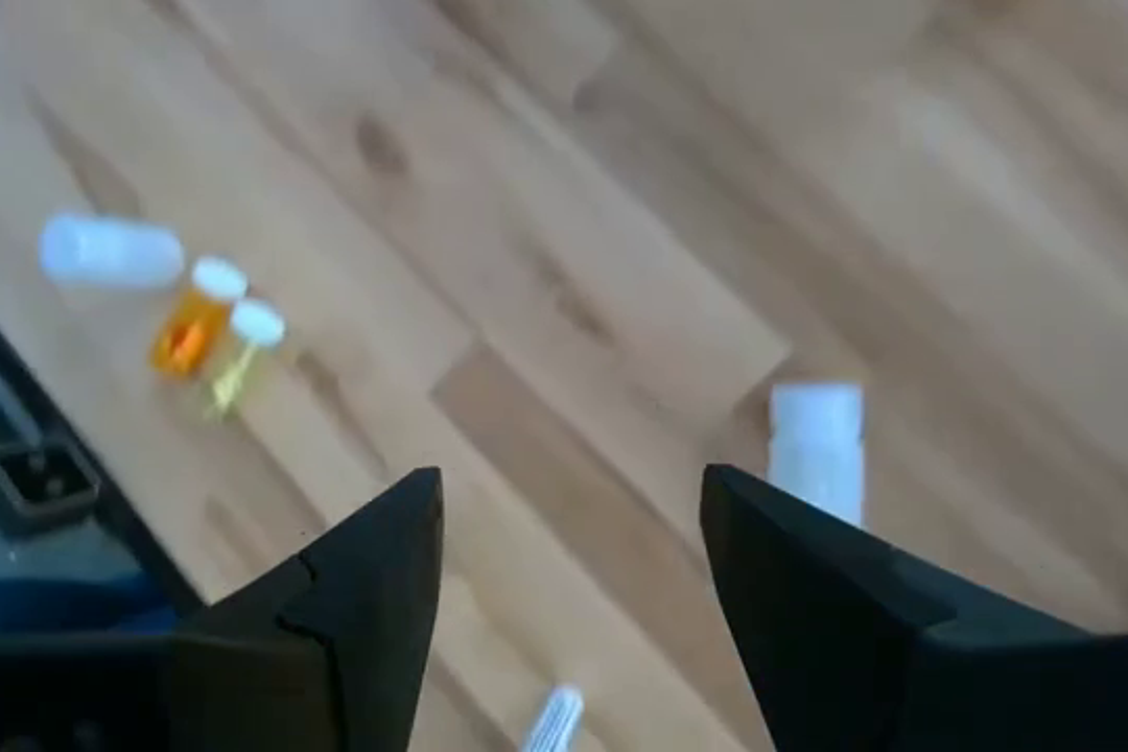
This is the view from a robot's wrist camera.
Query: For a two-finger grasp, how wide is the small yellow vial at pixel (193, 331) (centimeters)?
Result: In reality, the small yellow vial at pixel (193, 331) is 2.6 centimeters wide.
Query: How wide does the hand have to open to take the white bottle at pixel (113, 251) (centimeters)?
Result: Measured across, the white bottle at pixel (113, 251) comes to 3.3 centimeters.
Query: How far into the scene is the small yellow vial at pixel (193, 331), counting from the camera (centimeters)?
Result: From where the picture was taken, the small yellow vial at pixel (193, 331) is about 35.8 centimeters away.
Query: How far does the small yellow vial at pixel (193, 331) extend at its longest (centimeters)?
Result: The length of the small yellow vial at pixel (193, 331) is about 7.1 centimeters.
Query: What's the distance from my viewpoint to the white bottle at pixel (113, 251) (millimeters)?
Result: The white bottle at pixel (113, 251) is at a depth of 325 millimeters.
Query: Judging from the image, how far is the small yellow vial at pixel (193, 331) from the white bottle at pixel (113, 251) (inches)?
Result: A string stretched from the small yellow vial at pixel (193, 331) to the white bottle at pixel (113, 251) would measure 2.1 inches.
